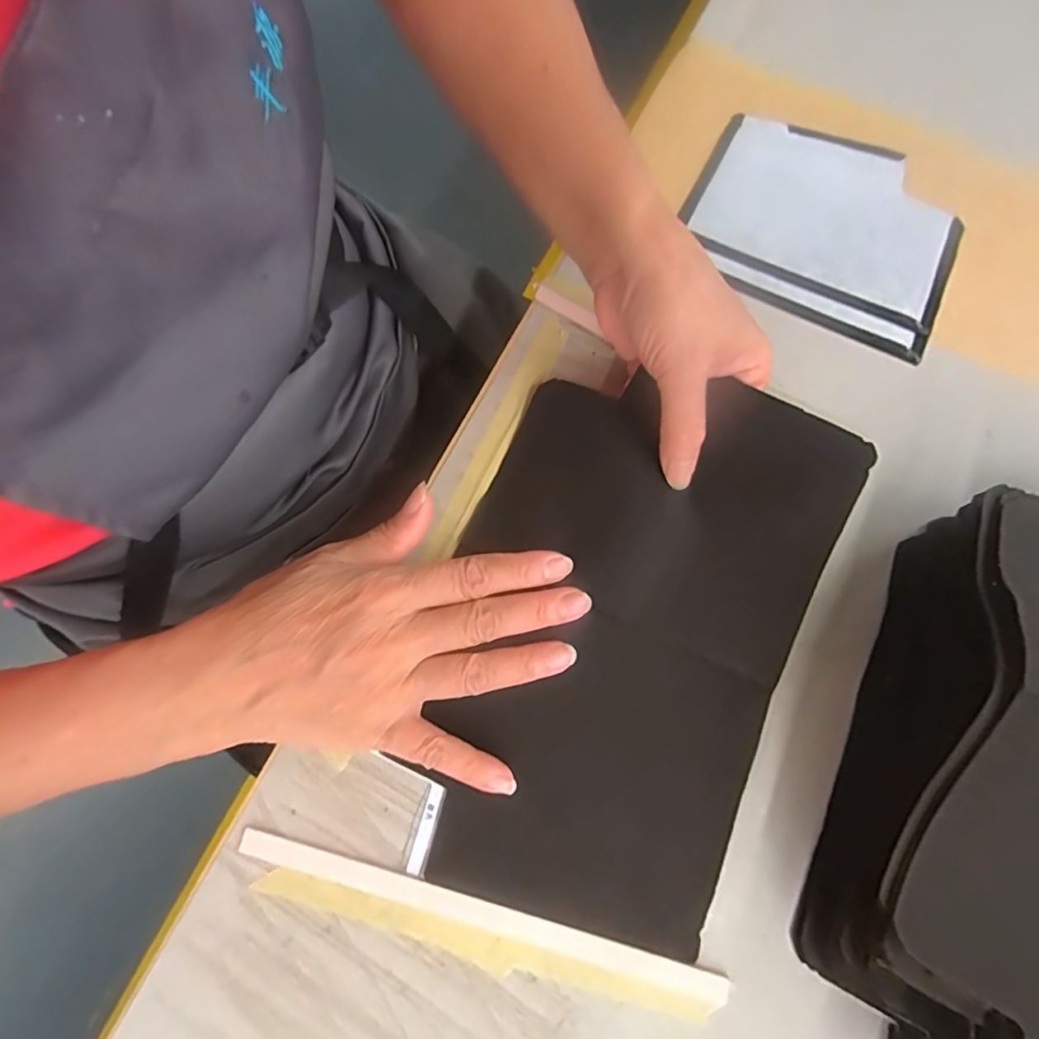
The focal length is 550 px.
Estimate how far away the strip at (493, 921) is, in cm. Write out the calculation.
Endpoints: (237, 847), (725, 1005)
Physical span ~ 22.4 cm
Apparent span = sqrt((725 - 237)**2 + (1005 - 847)**2) = 513 px
Depth = focal length * physical span / apparent span = 550 * 22.4 / 513 = 24.0 cm
